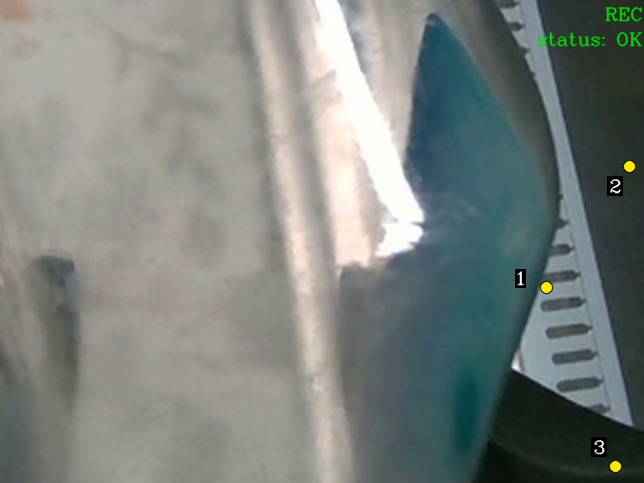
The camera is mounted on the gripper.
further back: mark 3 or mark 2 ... Mark 2.
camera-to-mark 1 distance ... 381 millimeters.
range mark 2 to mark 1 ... 67 millimeters.
